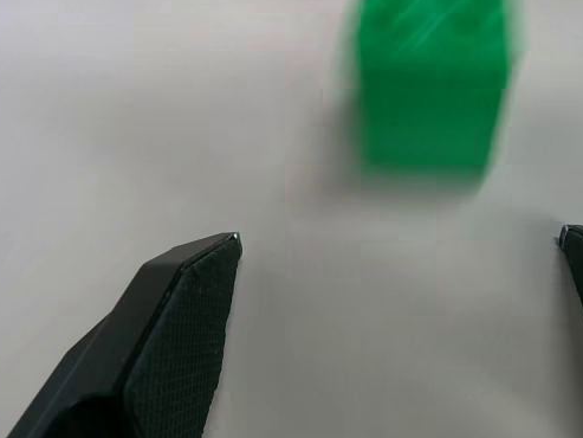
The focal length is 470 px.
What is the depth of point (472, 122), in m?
0.094
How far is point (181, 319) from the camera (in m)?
0.071
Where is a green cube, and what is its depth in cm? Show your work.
Position in the image: (432, 60)
Opposite edges: (354, 49), (513, 62)
Size in the image = √((513 − 354)² + (62 − 49)²) = 160 px
Actual size ≈ 2.8 cm
Distance = focal length × actual size / size in the image = 470 × 2.8 / 160 = 8.2 cm
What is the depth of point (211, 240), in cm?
9.3
